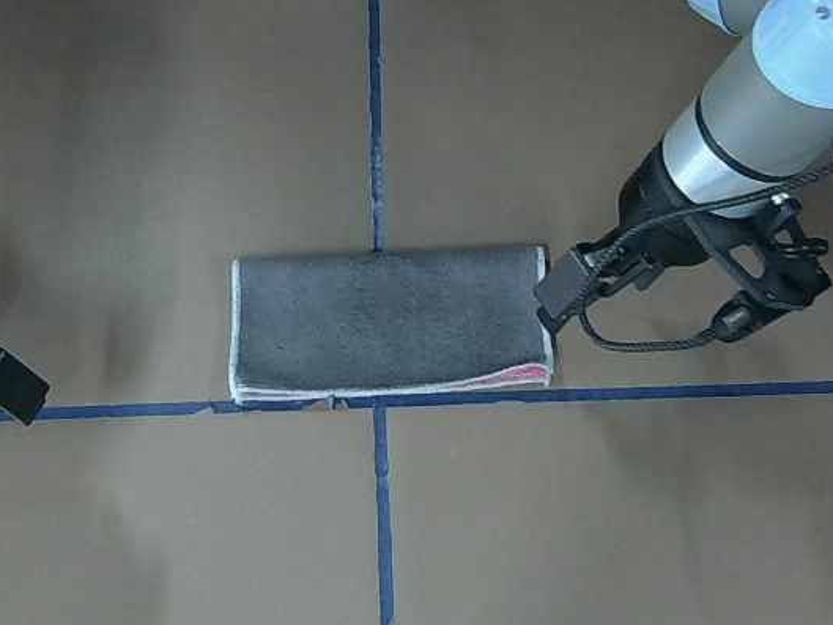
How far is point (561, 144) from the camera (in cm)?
93.5
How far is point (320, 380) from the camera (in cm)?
82.9
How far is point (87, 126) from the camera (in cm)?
92.1
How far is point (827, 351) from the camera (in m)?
0.868
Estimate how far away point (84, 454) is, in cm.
81.0
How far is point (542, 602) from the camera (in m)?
0.780
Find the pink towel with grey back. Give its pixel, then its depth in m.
(306, 326), 0.846 m
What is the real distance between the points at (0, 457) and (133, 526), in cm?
11.5
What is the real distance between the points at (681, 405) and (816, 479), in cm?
11.3
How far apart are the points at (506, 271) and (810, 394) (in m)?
0.256
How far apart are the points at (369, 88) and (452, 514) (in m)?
0.379
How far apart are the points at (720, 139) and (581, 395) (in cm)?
29.3
